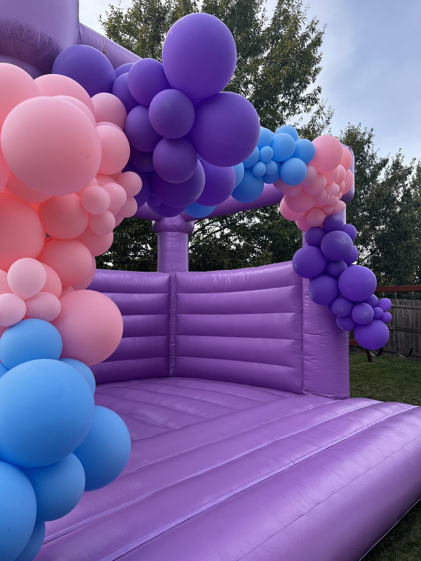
What's the depth of the cluster of purple balloons at [343, 281] in this frame? 4.38 meters.
Find the depth of the blue balloon at [104, 449]. 1.89 meters.
Which is the more faraway one, the small purple balloon at [146, 80] or the large pink balloon at [88, 326]? The small purple balloon.
I need to know if the spot at pixel [52, 392] is closer than 0.8 meters to the camera. No.
How much greater is the camera distance to the spot at pixel [132, 364] than to the spot at pixel [377, 340]? 1.78 meters.
